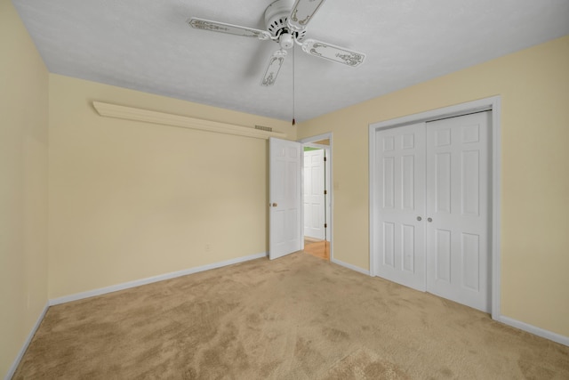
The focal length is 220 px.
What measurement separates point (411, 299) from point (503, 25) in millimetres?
2721

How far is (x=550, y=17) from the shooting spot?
1660mm

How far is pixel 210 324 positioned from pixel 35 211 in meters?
1.97

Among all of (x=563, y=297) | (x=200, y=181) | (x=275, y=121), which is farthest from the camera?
(x=275, y=121)

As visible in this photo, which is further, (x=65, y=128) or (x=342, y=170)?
(x=342, y=170)

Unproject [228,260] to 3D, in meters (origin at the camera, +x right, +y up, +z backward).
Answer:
(-0.94, -1.18, -3.74)

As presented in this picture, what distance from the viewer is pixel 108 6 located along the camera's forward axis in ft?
5.18

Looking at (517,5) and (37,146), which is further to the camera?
(37,146)

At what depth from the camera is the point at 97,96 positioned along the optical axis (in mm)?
2715

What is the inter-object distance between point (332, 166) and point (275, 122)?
144 cm

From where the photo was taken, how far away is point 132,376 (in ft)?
5.14

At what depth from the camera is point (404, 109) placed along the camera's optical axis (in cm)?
288

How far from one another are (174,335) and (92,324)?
0.89 m

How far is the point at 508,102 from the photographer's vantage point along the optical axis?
7.02ft

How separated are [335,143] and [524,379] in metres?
3.14

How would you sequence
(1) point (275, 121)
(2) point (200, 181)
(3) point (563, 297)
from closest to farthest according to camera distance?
(3) point (563, 297), (2) point (200, 181), (1) point (275, 121)

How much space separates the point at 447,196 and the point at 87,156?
4310mm

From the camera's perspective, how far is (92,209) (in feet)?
8.82

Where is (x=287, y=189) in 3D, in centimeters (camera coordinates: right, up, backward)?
(6, 2, -422)

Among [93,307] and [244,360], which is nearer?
[244,360]

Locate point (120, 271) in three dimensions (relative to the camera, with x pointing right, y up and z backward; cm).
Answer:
(-211, -105, -285)

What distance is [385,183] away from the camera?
10.4 ft

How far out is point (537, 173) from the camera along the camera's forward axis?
199cm
